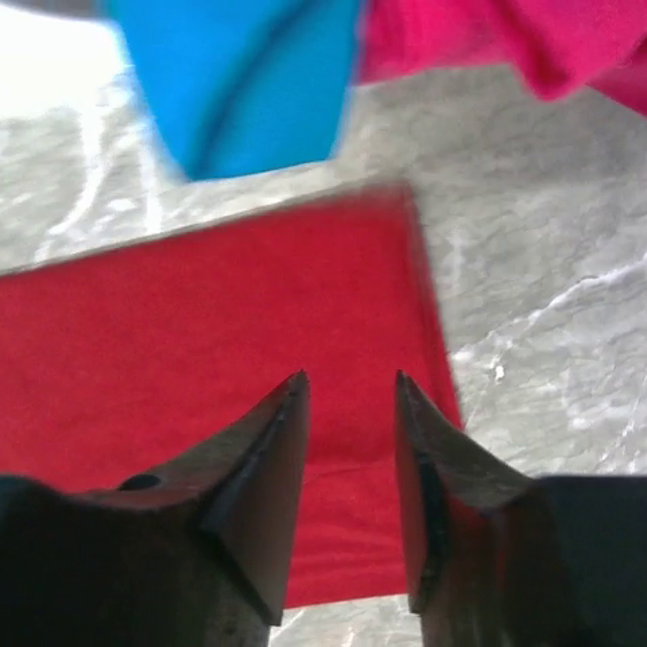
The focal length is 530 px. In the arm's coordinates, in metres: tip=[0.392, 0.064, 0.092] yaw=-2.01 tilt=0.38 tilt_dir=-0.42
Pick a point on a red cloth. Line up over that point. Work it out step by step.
Red cloth: pixel (80, 371)
Where the gripper would land: (359, 274)
Gap right in the image ≈ -0.130 m
Gap up in the image ≈ -0.048 m
Image right, in the arm's axes = (cos(yaw), sin(yaw)) = (cos(-2.01), sin(-2.01)) = (-0.425, -0.905)
Image up, in the arm's axes = (-sin(yaw), cos(yaw)) = (0.905, -0.425)
Move = gap right · image right + gap up · image up = -0.130 · (-0.425, -0.905) + (-0.048) · (0.905, -0.425) = (0.012, 0.138) m
New position = tip + move = (0.392, 0.064) + (0.012, 0.138) = (0.404, 0.202) m
Length of the move = √(0.012² + 0.138²) = 0.139 m
Lined up before the move (within 0.02 m)? 0.139 ≥ 0.02, so no
